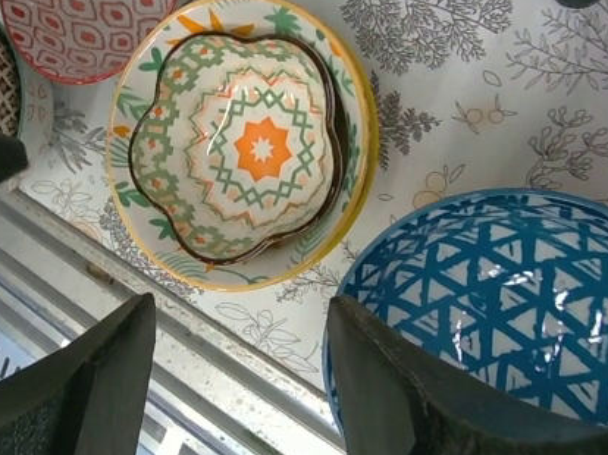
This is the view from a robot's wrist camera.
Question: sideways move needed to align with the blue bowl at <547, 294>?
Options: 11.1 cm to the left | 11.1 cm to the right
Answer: 11.1 cm to the right

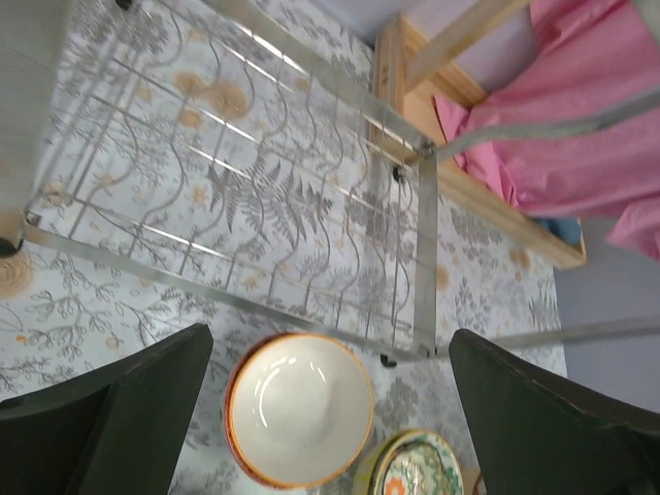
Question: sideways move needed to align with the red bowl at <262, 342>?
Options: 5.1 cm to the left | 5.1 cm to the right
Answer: 5.1 cm to the left

